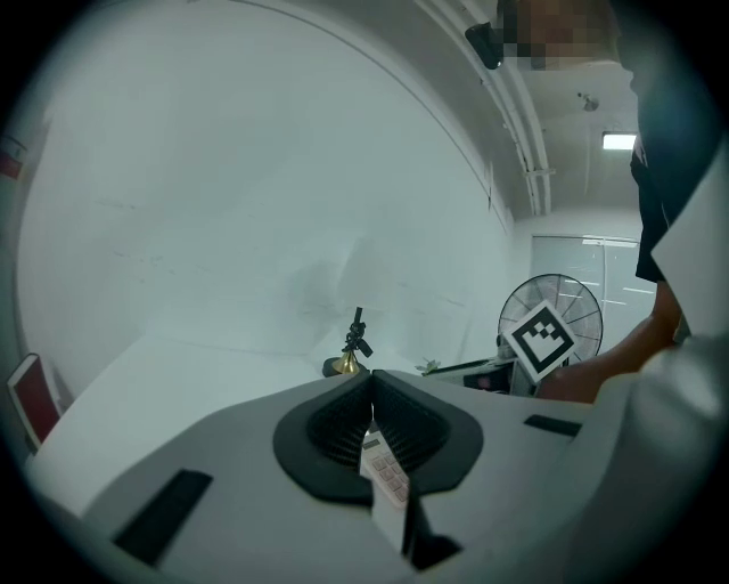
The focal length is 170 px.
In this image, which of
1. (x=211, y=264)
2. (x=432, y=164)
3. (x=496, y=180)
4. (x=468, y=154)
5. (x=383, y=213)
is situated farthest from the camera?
(x=496, y=180)

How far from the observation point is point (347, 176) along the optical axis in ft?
1.692

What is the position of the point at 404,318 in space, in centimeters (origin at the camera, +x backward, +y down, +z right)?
(-76.3, 13.4, 17.2)

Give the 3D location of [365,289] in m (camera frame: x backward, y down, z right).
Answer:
(-0.402, 0.000, -0.004)

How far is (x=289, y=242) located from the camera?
17.62 inches

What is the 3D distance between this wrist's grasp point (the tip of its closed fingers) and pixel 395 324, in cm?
64.2

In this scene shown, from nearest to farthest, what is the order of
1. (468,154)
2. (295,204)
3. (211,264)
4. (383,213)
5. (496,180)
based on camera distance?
(211,264) → (295,204) → (383,213) → (468,154) → (496,180)

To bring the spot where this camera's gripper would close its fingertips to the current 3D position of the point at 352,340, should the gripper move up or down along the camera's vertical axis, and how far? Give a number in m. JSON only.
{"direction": "down", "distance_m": 0.084}

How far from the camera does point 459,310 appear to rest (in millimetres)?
1072

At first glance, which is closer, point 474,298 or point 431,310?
point 431,310

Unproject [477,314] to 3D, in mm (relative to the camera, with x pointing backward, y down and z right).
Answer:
(-1292, 211, 930)

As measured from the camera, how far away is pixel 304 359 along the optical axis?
50.9 cm

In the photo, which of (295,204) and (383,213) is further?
(383,213)

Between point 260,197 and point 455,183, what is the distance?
1.062 metres

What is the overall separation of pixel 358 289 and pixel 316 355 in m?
0.291

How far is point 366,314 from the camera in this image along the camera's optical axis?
63.6cm

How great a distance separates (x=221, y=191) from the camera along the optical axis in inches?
12.49

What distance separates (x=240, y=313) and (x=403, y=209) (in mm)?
691

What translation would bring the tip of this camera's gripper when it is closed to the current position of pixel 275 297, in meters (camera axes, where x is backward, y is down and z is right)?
(-0.333, -0.031, -0.262)

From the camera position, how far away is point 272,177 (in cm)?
38.7

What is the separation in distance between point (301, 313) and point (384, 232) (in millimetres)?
416

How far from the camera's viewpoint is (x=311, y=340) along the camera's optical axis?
51.9 centimetres

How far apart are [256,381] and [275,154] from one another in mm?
657

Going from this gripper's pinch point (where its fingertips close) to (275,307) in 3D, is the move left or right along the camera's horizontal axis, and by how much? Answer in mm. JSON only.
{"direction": "left", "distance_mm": 264}

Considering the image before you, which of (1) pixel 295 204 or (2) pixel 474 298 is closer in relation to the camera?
(1) pixel 295 204

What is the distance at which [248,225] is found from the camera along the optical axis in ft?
1.236

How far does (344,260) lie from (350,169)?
0.317m
